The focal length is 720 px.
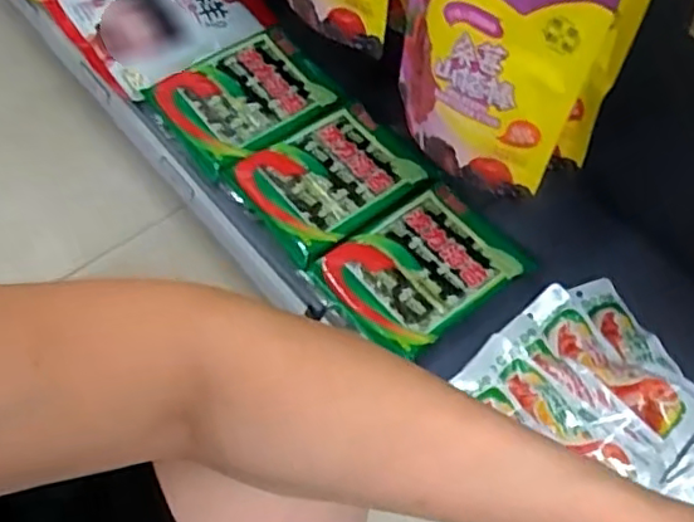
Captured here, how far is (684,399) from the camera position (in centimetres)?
62.2

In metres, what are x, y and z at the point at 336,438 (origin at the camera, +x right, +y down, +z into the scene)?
(-0.004, 0.074, 0.297)

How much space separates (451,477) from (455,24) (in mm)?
322

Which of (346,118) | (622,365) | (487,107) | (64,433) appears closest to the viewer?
(64,433)

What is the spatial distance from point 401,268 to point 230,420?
0.42 meters

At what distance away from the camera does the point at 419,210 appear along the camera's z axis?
0.74m

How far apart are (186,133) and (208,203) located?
86 millimetres

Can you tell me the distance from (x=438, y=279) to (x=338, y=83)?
27.3 cm

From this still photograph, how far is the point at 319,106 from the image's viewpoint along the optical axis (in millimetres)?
809

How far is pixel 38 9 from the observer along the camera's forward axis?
2.939ft

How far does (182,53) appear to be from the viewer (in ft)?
2.77

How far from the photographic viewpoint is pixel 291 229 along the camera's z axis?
2.383ft

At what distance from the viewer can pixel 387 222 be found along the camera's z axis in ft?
2.39

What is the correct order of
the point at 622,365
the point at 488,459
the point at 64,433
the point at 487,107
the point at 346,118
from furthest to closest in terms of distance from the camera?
the point at 346,118 → the point at 622,365 → the point at 487,107 → the point at 488,459 → the point at 64,433

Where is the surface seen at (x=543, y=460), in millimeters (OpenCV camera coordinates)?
(81, 83, 289)

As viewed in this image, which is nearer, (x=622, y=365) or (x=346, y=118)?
(x=622, y=365)

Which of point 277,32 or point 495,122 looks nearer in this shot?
point 495,122

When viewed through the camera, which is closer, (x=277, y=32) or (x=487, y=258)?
(x=487, y=258)

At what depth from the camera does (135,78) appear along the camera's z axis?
0.82 metres

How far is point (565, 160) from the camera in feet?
1.82

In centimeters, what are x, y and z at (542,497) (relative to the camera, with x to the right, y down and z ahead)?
(8.0, 9.7, 28.6)

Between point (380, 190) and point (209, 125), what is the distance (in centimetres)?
20.1

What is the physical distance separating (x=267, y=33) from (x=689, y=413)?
59.8cm
